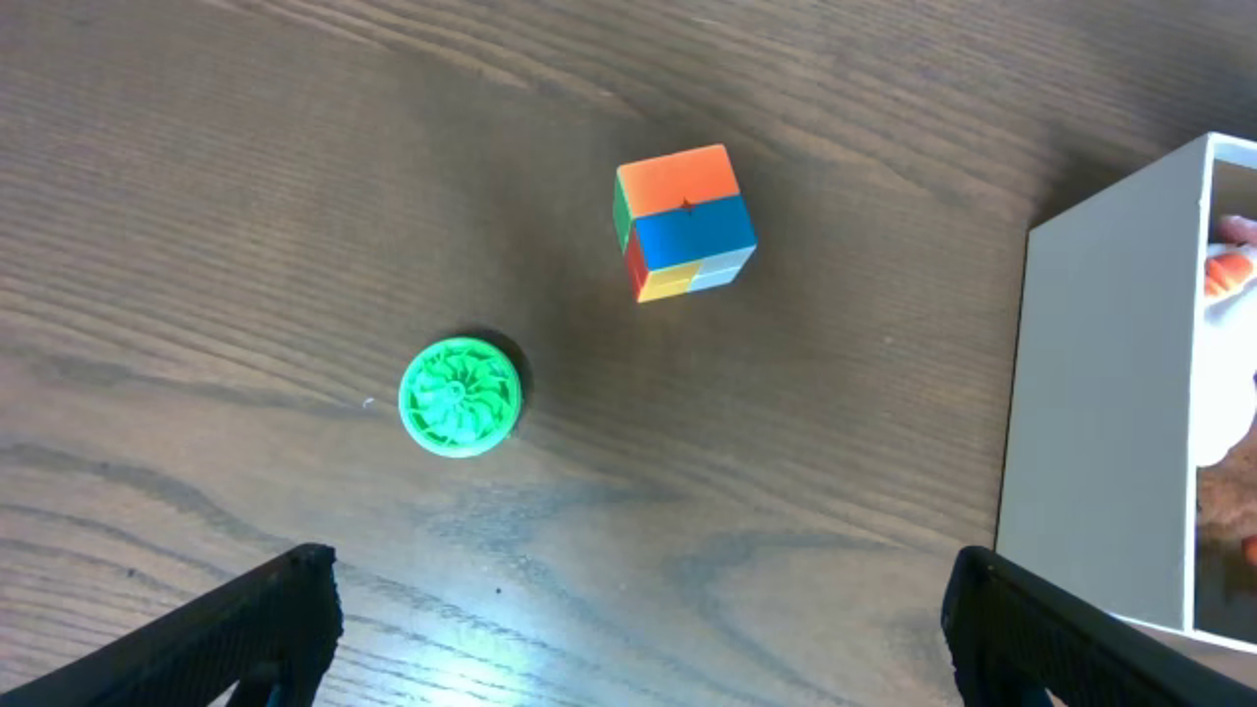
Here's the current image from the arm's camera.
Input: The green round toy at (x=460, y=393) to the multicoloured cube at (x=682, y=218), how far, in inches?
Output: 4.7 inches
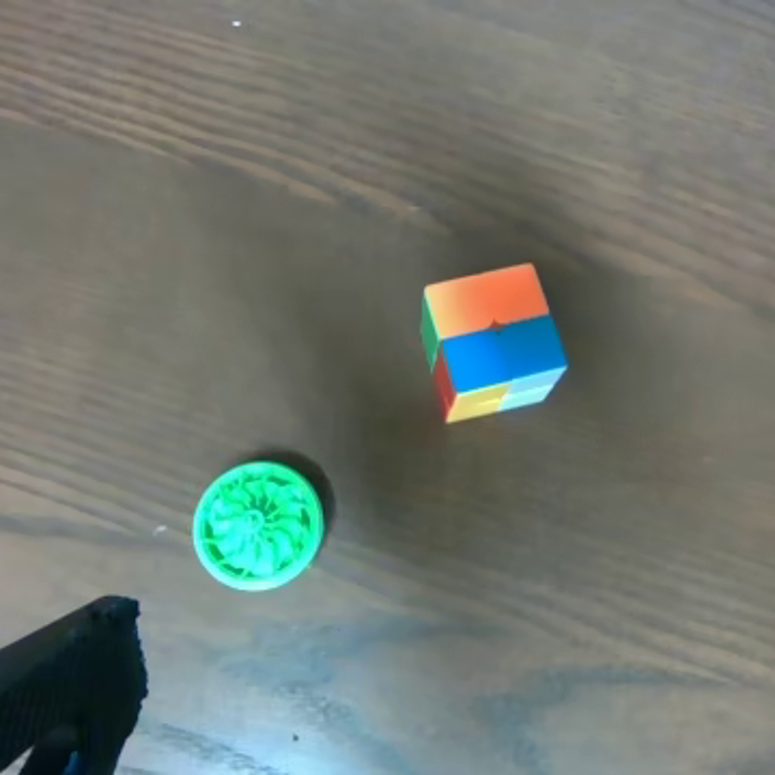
Input: The multicoloured cube at (x=491, y=341) to the green round toy at (x=257, y=517), how far, in inches?
Output: 4.7 inches
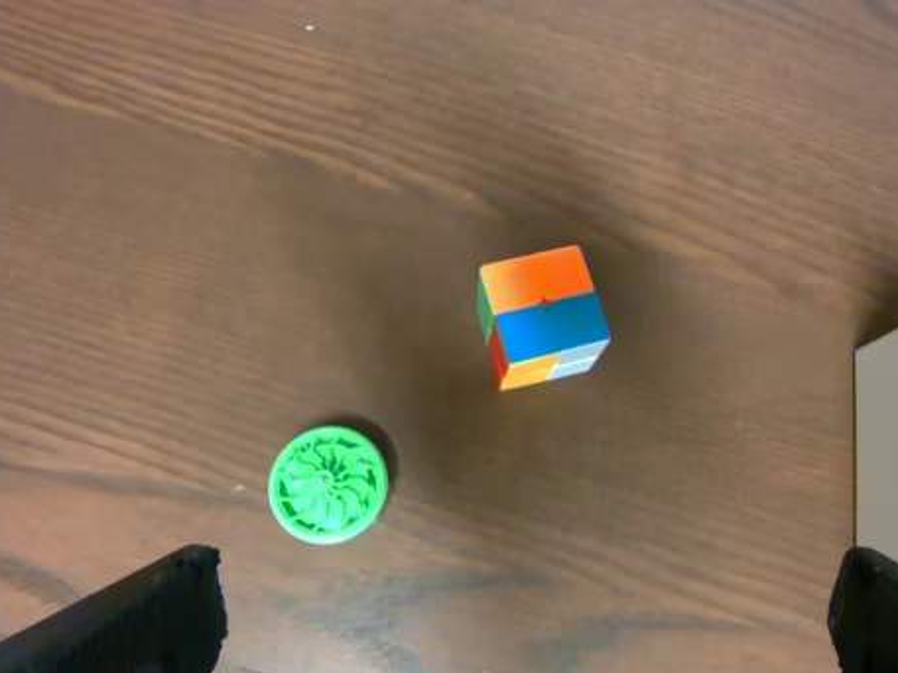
Input: The green round toy at (x=327, y=479) to the multicoloured cube at (x=546, y=333), how far, in inches?
Output: 4.6 inches
